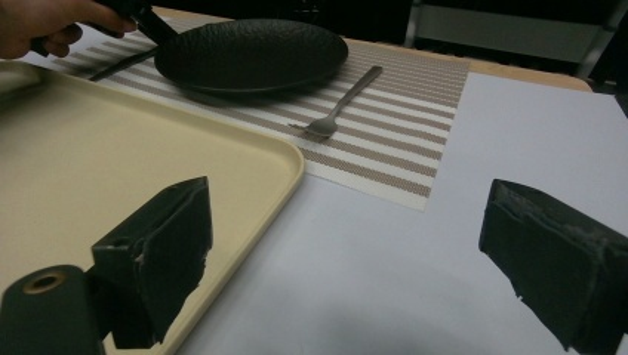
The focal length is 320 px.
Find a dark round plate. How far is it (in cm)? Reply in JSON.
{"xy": [259, 55], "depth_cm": 37.7}
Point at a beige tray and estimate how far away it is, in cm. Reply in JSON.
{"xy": [98, 145], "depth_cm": 25.1}
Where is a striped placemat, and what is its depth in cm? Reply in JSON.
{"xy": [379, 156], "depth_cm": 25.1}
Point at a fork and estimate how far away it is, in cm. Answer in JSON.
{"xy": [323, 126], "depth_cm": 27.8}
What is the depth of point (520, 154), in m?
0.25
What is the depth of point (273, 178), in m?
0.23
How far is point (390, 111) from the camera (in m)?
0.30
